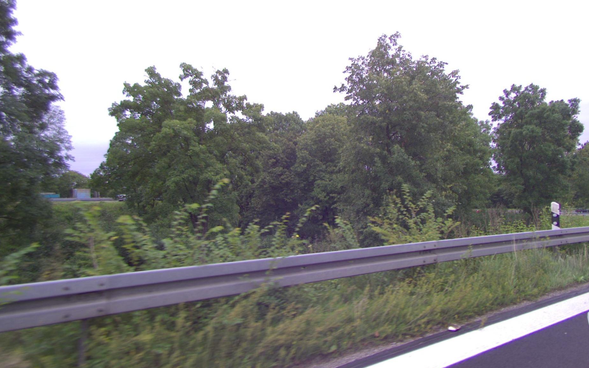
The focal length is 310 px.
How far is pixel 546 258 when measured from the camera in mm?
5566

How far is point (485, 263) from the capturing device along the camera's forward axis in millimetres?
4858

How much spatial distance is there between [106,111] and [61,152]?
23.6 ft

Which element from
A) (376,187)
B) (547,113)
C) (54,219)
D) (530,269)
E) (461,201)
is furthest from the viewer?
(547,113)

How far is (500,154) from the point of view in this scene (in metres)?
28.0

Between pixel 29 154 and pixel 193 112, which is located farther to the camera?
pixel 193 112

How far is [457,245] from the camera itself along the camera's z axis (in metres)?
4.78

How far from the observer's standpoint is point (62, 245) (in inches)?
916

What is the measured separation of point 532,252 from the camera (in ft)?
17.8

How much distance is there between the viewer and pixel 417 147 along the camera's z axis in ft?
35.7

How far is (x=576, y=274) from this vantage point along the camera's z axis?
5308 mm

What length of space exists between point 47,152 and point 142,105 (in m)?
7.79

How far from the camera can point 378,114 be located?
11257mm

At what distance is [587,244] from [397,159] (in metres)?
5.25

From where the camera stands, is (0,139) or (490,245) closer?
(490,245)

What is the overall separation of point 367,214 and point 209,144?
1039 centimetres

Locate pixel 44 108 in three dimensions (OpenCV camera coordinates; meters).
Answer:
(-12.88, -3.74, 16.41)

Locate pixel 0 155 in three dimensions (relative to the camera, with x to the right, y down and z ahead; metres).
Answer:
(-10.44, -0.98, 11.32)

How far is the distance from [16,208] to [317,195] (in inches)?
988

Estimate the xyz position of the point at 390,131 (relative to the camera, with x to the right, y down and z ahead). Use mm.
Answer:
(3776, -1964, 12323)

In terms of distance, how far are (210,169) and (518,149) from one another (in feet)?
87.1

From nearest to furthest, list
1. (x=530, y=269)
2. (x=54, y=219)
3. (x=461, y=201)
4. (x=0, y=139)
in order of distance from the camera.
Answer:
1. (x=530, y=269)
2. (x=0, y=139)
3. (x=54, y=219)
4. (x=461, y=201)

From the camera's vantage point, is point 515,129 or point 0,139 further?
point 515,129
